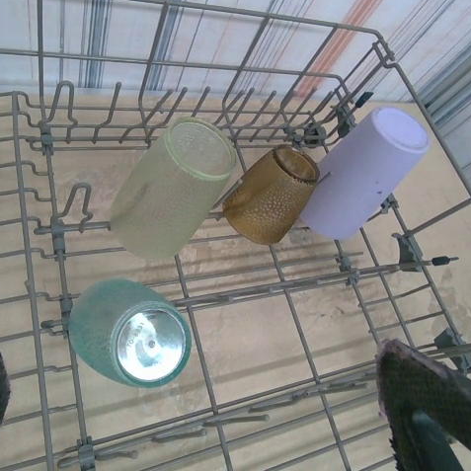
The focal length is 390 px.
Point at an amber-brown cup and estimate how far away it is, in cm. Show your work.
Position in the image: (263, 208)
Opposite edges: (243, 234), (301, 153)
Size in pixels = √((301 − 243)² + (234 − 153)²) = 100 px
Real size ≈ 9.4 cm
Distance from the camera = focal length × real size ÷ size in pixels = 390 × 9.4 ÷ 100 = 36.7 cm
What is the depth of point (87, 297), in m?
0.295
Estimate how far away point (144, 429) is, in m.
0.326
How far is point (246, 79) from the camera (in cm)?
56.8
